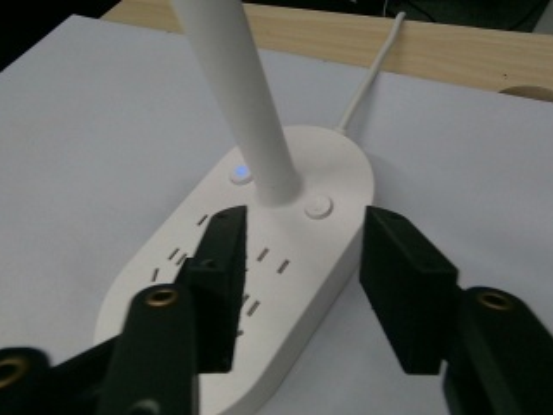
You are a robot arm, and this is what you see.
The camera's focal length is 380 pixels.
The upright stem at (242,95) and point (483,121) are 168mm apart.
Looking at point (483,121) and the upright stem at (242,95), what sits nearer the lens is the upright stem at (242,95).
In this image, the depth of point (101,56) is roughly 421mm.
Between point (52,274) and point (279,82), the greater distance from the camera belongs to point (279,82).
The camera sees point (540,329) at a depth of 61mm.
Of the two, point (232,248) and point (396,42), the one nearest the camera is point (232,248).
